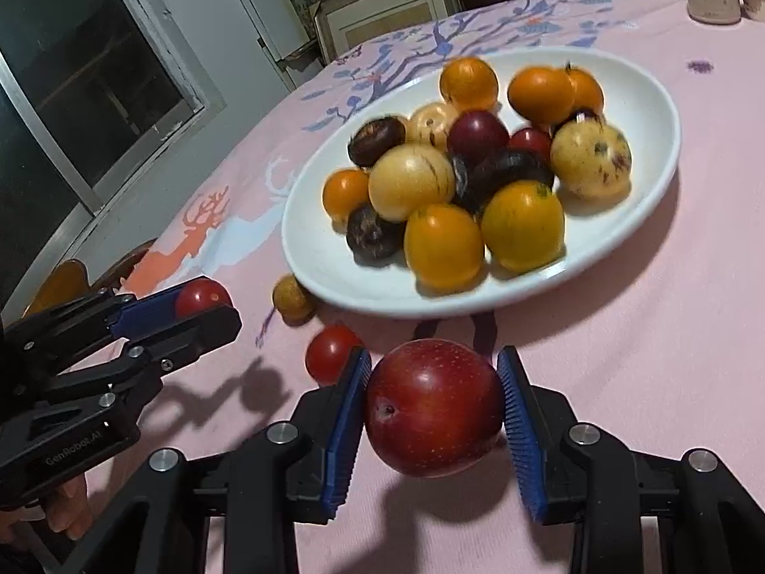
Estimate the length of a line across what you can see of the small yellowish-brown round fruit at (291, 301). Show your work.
Real size ≈ 2.9 cm
Opposite edges: (275, 284), (309, 320)
Size in the image = √((309 − 275)² + (320 − 284)²) = 50 px
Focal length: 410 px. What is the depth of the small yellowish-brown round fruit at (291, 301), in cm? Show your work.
Depth = focal length × real size / size in the image = 410 × 2.9 / 50 = 23.8 cm
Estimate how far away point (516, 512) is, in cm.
12.2
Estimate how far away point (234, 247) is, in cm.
32.2
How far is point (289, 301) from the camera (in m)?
0.224
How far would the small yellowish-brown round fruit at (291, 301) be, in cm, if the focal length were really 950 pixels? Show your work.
Depth = focal length × real size / size in the image = 950 × 2.9 / 50 = 55.1 cm
